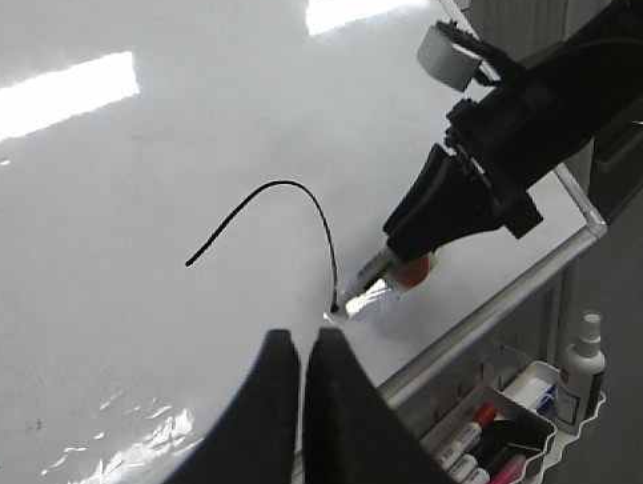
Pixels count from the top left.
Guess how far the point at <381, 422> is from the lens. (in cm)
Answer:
8 cm, roughly.
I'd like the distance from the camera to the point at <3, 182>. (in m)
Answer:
The depth is 0.38 m.
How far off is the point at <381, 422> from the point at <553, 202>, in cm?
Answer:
Just about 63 cm.
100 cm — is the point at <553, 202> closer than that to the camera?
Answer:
yes
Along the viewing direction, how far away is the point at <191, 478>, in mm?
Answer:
Somewhere near 71 mm.
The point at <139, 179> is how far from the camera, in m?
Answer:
Around 0.43 m.
